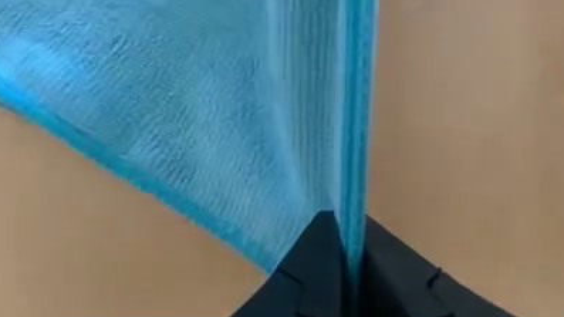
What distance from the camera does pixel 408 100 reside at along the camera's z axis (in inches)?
5.50

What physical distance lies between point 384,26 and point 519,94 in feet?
0.156

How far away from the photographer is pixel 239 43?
147 millimetres

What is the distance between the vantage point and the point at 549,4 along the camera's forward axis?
0.143 meters

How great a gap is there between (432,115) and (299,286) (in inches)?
3.51

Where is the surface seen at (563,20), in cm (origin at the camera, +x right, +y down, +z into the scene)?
(9.0, -4.4, 14.3)

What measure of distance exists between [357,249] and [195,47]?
9.3cm

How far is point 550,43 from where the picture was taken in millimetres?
143

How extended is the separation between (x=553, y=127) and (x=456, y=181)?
0.118 ft

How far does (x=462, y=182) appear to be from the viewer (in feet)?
0.463

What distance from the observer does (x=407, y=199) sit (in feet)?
0.460

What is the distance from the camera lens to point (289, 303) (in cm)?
6.4

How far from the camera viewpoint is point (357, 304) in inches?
3.12

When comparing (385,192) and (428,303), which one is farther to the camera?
(385,192)

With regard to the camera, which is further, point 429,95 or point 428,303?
point 429,95

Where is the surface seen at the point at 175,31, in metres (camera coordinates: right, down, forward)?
(-0.034, -0.041, 0.149)

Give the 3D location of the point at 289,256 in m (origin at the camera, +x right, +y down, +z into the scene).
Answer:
(0.001, 0.017, 0.081)

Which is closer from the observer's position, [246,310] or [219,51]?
[246,310]

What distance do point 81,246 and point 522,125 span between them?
140 millimetres

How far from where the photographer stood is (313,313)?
6.1 cm

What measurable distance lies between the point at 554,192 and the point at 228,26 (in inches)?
4.59
